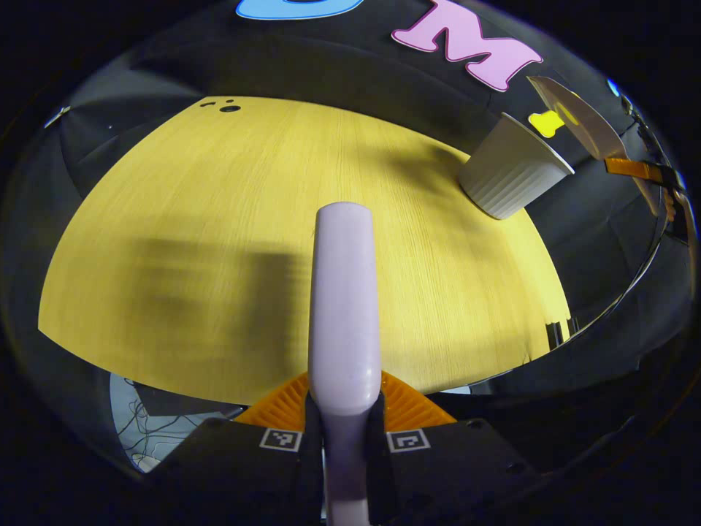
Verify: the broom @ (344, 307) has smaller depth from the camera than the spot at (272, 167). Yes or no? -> yes
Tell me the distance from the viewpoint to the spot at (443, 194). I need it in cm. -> around 43.0 centimeters
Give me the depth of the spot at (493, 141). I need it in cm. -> around 35.1 centimeters
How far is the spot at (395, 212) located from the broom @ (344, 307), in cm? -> around 26.5 centimeters
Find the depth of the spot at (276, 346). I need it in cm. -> around 19.3 centimeters
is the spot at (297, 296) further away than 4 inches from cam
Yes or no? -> yes
